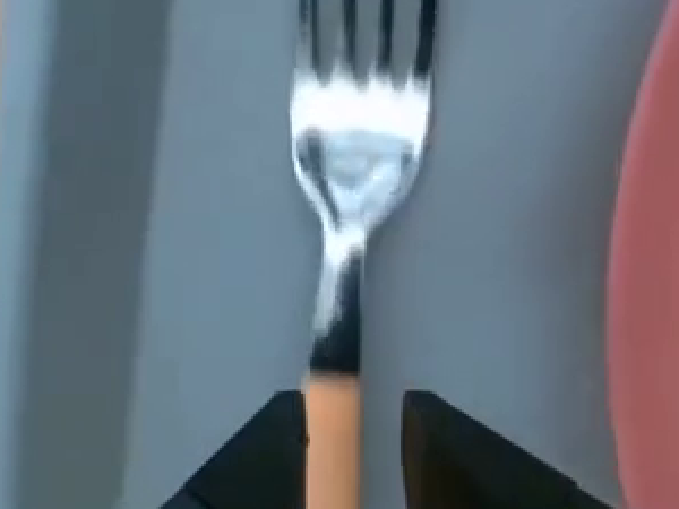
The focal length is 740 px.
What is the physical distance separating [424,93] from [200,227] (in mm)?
46

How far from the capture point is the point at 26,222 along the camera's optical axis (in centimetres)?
11.7

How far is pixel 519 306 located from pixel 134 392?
7.2 centimetres

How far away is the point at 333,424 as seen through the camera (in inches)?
4.91

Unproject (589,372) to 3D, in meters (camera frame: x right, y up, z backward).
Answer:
(0.042, -0.020, -0.127)

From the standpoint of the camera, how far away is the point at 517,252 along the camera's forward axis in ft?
0.417

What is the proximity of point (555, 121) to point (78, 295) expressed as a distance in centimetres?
8.6

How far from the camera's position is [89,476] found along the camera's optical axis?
13.0 cm

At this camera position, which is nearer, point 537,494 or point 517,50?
point 537,494

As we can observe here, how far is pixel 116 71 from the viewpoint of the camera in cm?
12.6

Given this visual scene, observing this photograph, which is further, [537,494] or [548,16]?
[548,16]

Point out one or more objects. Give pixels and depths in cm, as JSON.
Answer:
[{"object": "fork", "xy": [338, 227], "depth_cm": 12.9}, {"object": "handle", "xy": [333, 451], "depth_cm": 12.5}]

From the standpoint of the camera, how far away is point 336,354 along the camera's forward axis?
12.7 cm

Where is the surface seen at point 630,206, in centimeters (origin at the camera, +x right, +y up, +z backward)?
(4.0, 0.6, -10.6)

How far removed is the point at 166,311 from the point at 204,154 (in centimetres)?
3.0

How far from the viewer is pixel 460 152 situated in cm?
12.7

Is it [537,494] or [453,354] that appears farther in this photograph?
[453,354]

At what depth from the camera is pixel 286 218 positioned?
0.131 m
